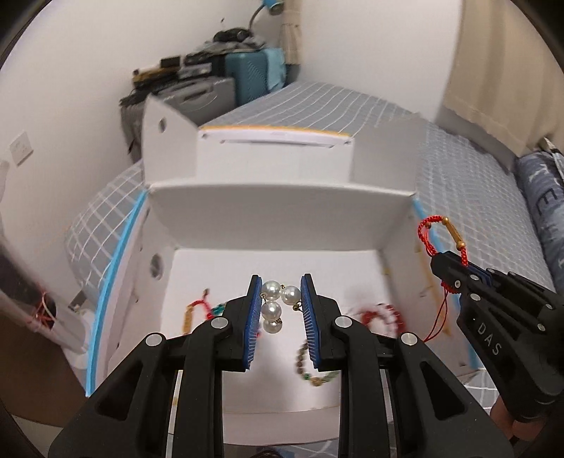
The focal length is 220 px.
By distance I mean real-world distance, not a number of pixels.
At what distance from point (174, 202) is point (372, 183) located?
1.052ft

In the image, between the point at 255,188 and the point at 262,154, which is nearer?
the point at 255,188

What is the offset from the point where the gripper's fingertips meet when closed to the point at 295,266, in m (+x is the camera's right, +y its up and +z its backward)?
(0.021, -0.014, -0.171)

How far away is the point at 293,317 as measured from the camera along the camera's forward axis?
0.254m

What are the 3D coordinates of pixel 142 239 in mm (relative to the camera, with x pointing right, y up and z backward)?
(-153, -9, -206)

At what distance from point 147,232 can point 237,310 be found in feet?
0.611

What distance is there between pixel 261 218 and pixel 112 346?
218 millimetres

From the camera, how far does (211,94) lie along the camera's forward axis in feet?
2.257

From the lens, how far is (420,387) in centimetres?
4.2

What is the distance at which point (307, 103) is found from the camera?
835mm

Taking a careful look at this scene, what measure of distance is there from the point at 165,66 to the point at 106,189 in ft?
1.919

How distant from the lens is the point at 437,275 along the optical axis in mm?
132

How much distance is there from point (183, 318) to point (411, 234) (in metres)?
0.310

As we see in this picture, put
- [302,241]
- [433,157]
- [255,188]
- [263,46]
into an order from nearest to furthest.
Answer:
[255,188] < [302,241] < [433,157] < [263,46]

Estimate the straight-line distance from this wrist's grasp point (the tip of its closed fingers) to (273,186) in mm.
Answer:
128

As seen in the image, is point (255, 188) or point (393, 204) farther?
point (393, 204)

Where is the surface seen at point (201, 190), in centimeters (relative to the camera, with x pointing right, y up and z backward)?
(-8.7, 4.5, -22.5)

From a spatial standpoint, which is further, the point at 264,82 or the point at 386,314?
the point at 264,82

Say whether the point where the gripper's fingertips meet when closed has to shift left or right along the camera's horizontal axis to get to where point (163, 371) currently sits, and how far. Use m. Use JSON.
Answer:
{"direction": "left", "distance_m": 0.041}

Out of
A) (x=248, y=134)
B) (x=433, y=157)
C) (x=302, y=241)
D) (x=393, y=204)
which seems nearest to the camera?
(x=393, y=204)

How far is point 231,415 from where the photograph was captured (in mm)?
171

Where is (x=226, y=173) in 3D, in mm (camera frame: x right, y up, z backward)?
(-112, 121, -429)

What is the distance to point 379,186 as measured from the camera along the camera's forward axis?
13.15 inches

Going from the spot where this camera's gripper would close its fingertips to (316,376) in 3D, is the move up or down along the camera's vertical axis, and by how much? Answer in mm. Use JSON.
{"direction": "down", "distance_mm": 132}

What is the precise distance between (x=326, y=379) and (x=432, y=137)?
1.062 meters

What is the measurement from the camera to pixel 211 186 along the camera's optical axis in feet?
0.731

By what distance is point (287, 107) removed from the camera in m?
0.790
